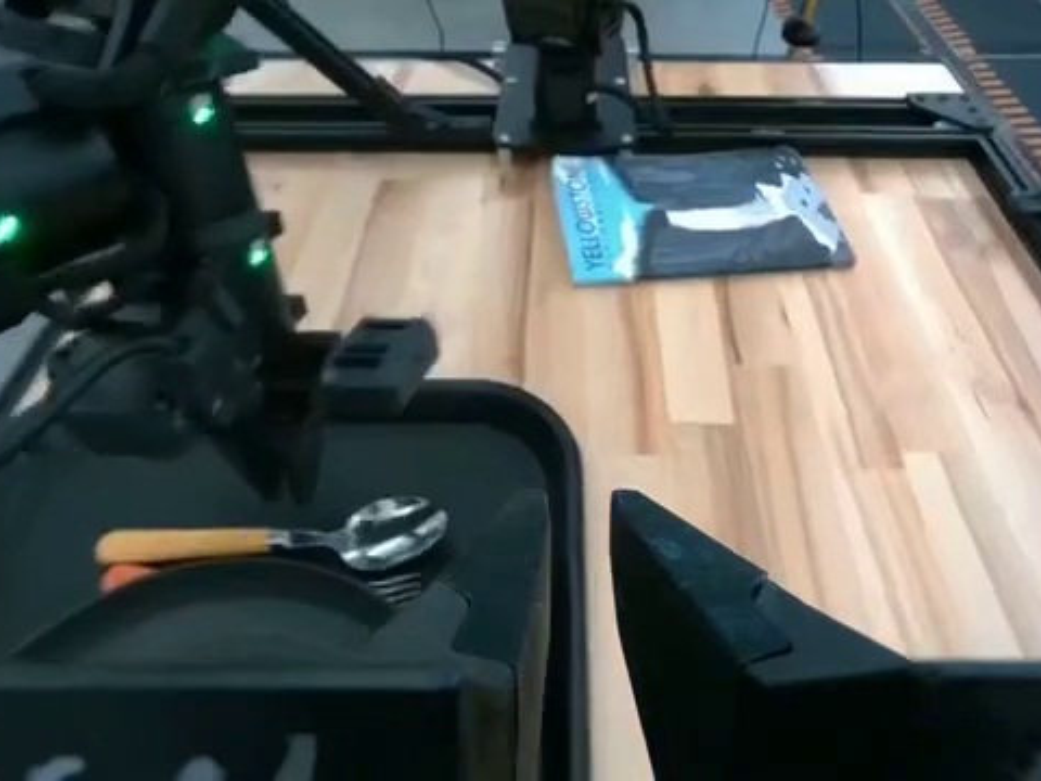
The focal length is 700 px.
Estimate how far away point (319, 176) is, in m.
0.630
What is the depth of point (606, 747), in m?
0.325
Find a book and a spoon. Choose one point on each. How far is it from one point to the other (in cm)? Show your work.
Book: at (721, 213), depth ≈ 57.5 cm
Spoon: at (391, 530), depth ≈ 39.0 cm
Difference in the image plane ≈ 32.6 cm
Depth difference = 57.5 - 39.0 = 18.5 cm
Straight-line distance = √(difference in the image plane² + depth difference²) = √(32.6² + 18.5²) = 37.5 cm
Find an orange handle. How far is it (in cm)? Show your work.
Position in the image: (131, 545)
Opposite edges: (96, 548), (269, 541)
Size in the image = √((269 - 96)² + (548 - 541)²) = 173 px
Real size ≈ 9.4 cm
Distance from the camera = focal length × real size / size in the image = 700 × 9.4 / 173 = 38.0 cm
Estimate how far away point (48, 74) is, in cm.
21.7
